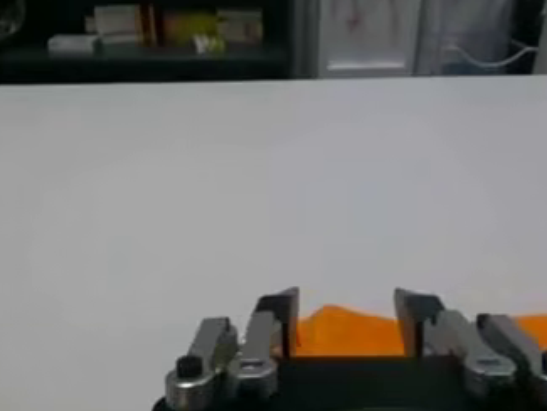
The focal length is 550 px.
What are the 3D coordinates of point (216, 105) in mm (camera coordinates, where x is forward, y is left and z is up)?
(571, 57, 103)

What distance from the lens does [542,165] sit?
463mm

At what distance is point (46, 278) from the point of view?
1.181ft

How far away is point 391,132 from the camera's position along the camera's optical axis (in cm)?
52.1

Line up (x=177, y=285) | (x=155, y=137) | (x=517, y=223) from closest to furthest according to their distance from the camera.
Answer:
(x=177, y=285) < (x=517, y=223) < (x=155, y=137)

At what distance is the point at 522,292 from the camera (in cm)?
33.7

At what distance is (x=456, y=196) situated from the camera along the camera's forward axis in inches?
16.83

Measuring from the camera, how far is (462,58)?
1.990 metres

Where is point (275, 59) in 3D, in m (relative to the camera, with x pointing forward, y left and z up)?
(1.653, -0.008, 0.439)

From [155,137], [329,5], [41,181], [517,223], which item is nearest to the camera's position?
[517,223]

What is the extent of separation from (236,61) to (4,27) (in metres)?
0.698

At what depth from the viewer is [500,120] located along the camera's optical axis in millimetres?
541

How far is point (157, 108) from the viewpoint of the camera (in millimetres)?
567

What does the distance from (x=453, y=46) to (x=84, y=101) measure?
171.3cm

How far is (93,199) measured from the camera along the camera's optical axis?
0.431 meters

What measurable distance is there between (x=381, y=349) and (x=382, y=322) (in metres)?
0.016

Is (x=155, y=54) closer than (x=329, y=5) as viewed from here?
No

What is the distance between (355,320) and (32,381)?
16.8 centimetres

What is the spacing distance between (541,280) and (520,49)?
65.86 inches

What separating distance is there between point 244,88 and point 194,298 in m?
0.325

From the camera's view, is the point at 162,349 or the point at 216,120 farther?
the point at 216,120

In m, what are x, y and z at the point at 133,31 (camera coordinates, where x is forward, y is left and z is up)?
(1.767, 0.437, 0.551)

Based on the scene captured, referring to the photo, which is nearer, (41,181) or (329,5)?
(41,181)
